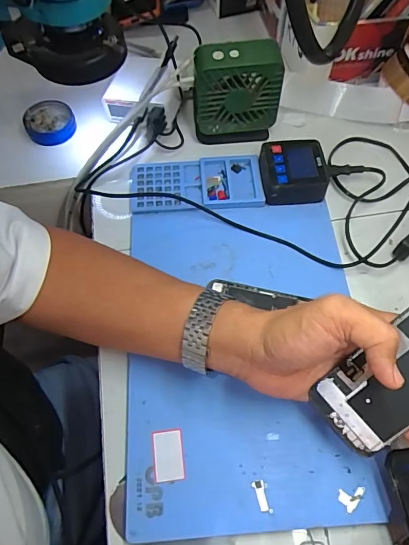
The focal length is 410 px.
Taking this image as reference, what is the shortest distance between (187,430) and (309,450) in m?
0.103

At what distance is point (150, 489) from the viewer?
32.9cm

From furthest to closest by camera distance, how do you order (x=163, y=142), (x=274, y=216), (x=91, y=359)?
1. (x=91, y=359)
2. (x=163, y=142)
3. (x=274, y=216)

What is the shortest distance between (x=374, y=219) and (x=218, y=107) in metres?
0.220

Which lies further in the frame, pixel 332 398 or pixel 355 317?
pixel 332 398

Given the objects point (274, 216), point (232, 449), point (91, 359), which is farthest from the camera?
point (91, 359)

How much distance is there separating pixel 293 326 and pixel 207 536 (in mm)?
184

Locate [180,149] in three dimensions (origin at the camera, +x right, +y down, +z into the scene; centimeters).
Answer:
(-3.1, -15.4, 51.1)

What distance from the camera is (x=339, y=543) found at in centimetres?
31.9

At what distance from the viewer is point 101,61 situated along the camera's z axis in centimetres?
40.1

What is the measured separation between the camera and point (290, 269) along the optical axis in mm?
418

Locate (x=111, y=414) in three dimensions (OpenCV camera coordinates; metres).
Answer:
(-0.083, 0.128, 0.365)

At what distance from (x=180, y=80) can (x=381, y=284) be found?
0.307 meters

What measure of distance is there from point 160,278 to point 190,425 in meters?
0.131

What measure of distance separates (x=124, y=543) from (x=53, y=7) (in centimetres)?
44.2

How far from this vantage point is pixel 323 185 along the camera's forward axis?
0.441 meters

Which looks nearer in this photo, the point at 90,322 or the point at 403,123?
the point at 90,322

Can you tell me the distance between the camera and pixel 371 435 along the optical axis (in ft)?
0.986

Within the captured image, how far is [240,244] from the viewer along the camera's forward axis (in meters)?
0.435

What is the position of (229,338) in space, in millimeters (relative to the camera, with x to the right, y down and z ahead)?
(19, 48, 297)

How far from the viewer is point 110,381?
0.382 meters

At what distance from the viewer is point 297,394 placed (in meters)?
0.309

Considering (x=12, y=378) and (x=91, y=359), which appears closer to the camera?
(x=12, y=378)
